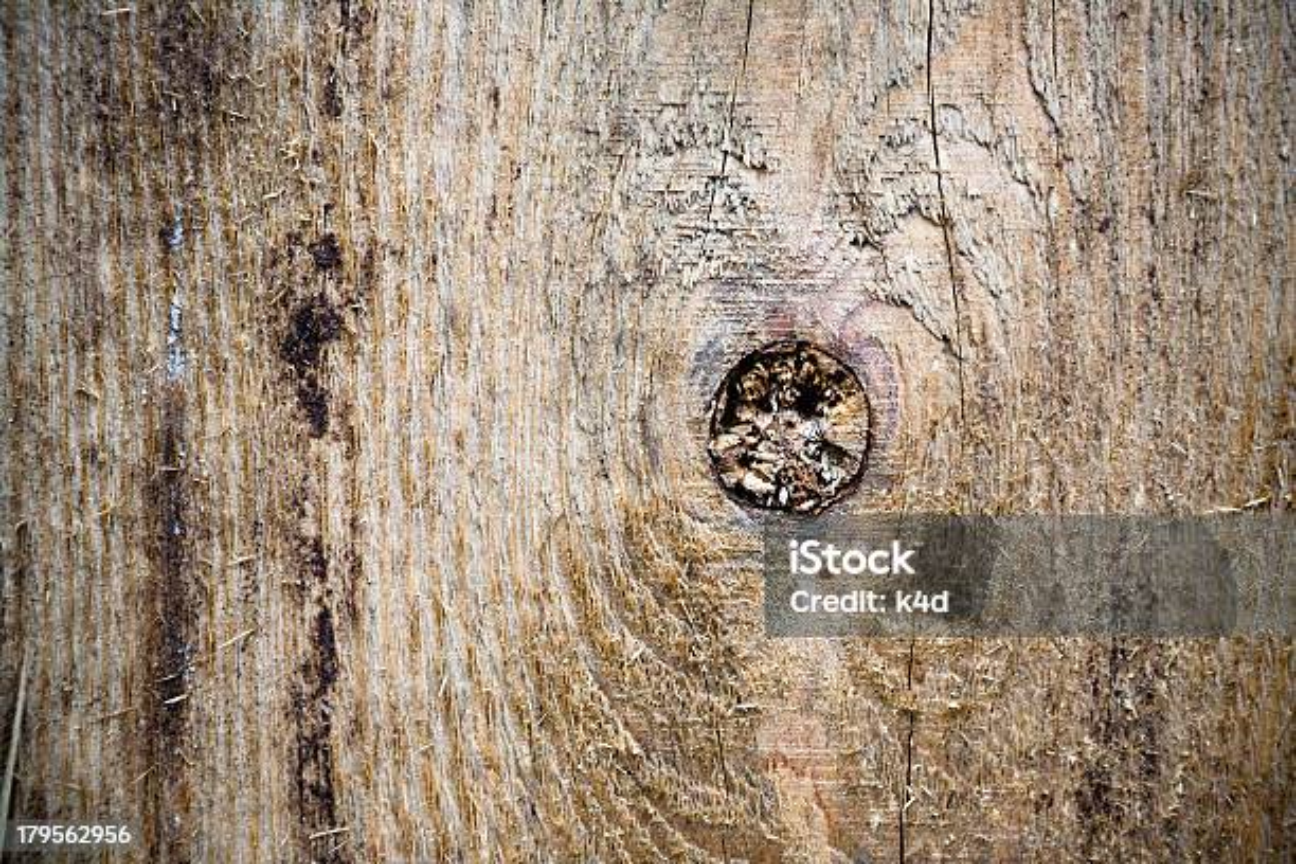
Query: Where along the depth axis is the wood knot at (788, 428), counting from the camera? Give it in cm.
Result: 23
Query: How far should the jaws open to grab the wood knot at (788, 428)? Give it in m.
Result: 0.02
